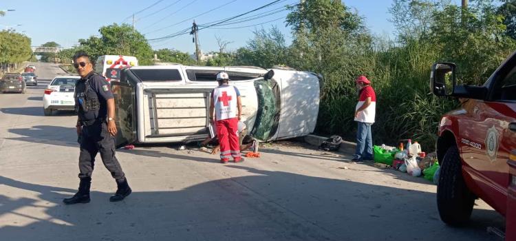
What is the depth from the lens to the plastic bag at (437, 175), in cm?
580.7
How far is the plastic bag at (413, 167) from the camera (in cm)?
716.4
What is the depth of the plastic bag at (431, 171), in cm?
684.0
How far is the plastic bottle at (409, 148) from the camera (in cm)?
779.7
